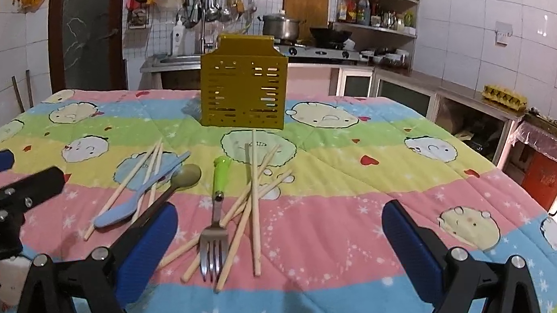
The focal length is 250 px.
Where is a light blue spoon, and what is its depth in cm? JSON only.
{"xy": [120, 212], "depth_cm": 19.5}
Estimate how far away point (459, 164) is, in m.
0.307
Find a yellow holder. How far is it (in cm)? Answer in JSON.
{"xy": [245, 74], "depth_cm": 41.0}
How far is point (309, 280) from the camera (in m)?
0.162
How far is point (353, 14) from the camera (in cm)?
195.2
